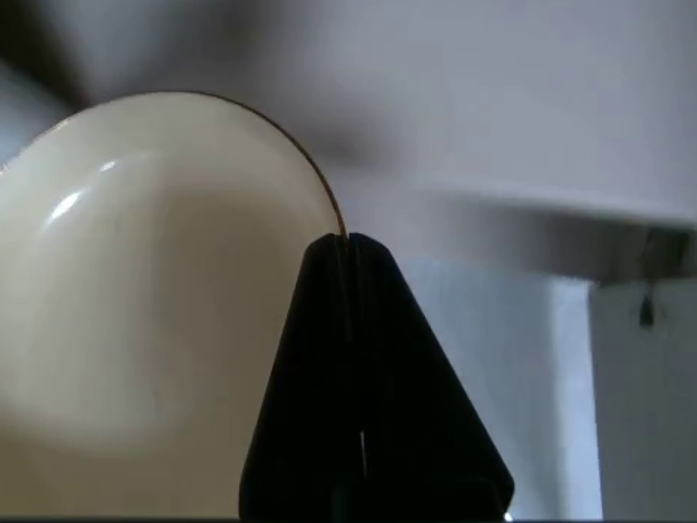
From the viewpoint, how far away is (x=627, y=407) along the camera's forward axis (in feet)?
1.46

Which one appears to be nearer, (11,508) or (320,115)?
(11,508)

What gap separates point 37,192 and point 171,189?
0.05 meters

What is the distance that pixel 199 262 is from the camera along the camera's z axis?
0.546ft

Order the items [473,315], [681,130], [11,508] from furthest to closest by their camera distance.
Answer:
[473,315], [681,130], [11,508]

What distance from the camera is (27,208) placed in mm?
163

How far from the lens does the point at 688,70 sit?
26.1 cm

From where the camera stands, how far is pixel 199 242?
16.7 cm

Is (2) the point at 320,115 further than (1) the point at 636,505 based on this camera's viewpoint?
No

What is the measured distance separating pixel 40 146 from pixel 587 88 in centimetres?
25.8

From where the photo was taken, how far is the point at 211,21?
0.28m

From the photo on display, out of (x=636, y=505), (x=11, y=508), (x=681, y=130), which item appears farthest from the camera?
(x=636, y=505)

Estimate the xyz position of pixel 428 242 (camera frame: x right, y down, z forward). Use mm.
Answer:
(85, -20, 536)

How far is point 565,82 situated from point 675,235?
0.18m

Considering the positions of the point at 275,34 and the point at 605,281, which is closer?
the point at 275,34

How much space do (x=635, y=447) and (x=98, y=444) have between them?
0.44 m

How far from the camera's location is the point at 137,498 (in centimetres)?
14.8

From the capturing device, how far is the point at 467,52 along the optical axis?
27.1 cm

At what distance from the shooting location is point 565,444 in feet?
2.08

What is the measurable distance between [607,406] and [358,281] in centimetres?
47.0

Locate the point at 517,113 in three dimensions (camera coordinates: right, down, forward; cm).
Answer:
(8.9, -7.8, 26.5)

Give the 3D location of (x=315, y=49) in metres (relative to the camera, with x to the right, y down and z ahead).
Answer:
(-0.019, -0.120, 0.275)

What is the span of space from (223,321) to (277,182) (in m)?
0.05
